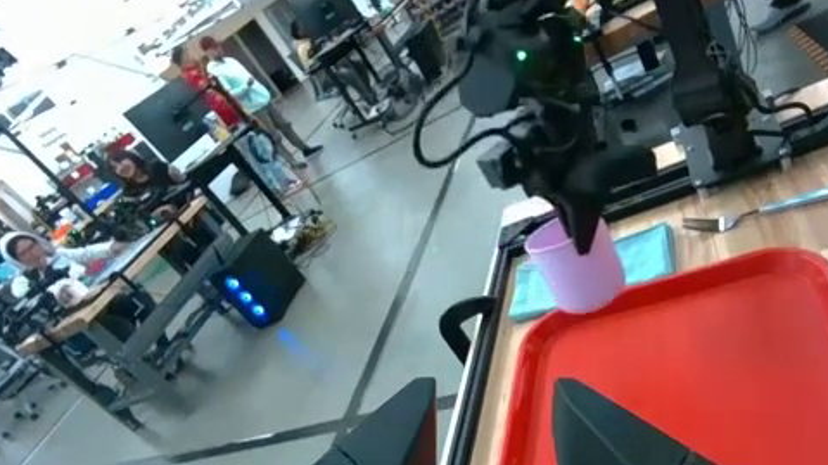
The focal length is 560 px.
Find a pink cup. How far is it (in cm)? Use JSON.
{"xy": [583, 279], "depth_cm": 58.1}
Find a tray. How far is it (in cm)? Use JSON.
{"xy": [726, 350], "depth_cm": 57.7}
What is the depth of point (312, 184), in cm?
561.7
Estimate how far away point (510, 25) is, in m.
0.44
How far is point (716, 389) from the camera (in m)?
0.55
